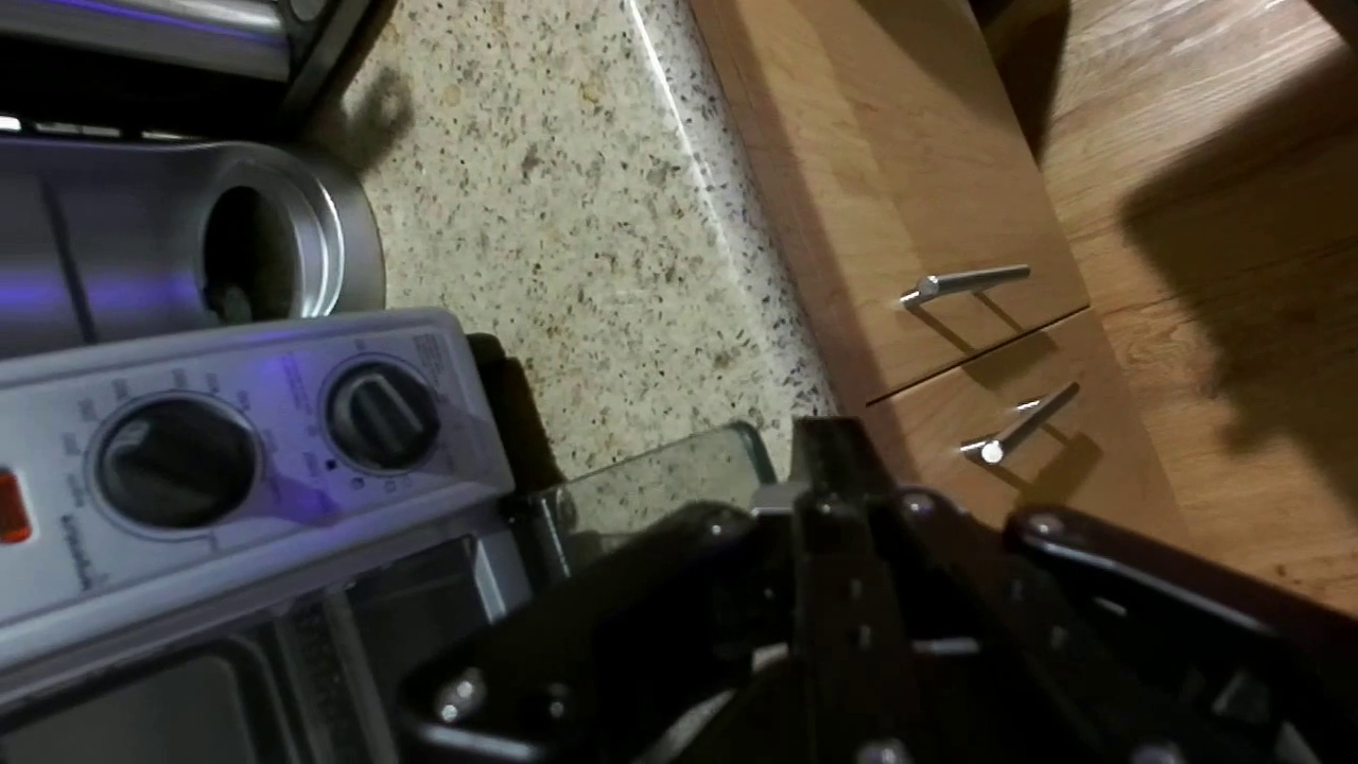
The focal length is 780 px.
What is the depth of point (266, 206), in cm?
44.7
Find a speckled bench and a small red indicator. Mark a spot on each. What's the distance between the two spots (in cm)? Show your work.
Speckled bench: pixel (594, 245), depth ≈ 30.5 cm
Small red indicator: pixel (14, 507), depth ≈ 20.2 cm
Offset across the image ≈ 16.3 cm
Depth offset = 30.5 - 20.2 = 10.3 cm
Straight-line distance = √(offset across the image² + depth offset²) = √(16.3² + 10.3²) = 19.3 cm
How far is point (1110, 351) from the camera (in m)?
0.91
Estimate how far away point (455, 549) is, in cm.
29.5
